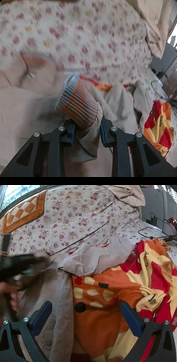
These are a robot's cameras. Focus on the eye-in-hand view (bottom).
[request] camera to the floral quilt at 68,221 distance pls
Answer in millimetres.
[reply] 441 millimeters
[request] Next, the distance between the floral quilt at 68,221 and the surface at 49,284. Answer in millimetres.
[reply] 410 millimeters
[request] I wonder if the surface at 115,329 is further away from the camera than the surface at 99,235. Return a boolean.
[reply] False
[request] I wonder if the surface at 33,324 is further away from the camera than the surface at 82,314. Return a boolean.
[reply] False
